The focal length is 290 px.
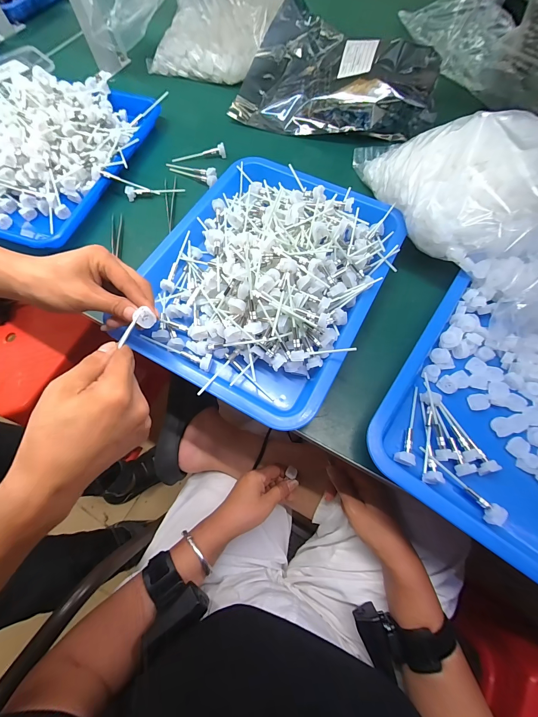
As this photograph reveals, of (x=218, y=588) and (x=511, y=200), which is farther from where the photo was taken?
(x=218, y=588)

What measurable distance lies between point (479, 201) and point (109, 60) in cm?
71.9

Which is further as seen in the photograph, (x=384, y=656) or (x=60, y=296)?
(x=384, y=656)

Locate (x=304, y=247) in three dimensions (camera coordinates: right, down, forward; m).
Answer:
(0.040, -0.126, 0.331)

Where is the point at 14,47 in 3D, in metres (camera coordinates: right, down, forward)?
(-0.553, -0.675, 0.635)

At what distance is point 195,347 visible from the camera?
1.073 ft

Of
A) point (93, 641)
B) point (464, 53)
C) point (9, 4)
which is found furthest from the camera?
point (9, 4)

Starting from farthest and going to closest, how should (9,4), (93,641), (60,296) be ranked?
(9,4), (93,641), (60,296)

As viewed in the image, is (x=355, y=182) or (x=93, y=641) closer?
(x=93, y=641)

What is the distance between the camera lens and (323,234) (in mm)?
326

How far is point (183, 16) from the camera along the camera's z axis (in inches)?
20.92

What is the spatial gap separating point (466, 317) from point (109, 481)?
0.93m

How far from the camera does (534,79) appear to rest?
1.516ft

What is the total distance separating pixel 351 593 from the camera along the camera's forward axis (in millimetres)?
391

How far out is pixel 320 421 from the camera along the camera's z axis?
31.5 cm

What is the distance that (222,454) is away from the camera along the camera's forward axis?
0.50 m

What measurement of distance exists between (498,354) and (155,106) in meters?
0.62

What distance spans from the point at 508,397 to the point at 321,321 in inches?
8.60

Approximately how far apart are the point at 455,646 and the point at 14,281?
0.57 m

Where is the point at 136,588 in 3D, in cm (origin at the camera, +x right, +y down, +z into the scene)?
(-15.5, 27.0, 34.3)

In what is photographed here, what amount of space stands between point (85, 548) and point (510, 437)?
658 mm

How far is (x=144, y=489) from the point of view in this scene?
0.97 metres

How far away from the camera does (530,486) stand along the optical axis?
0.29 meters
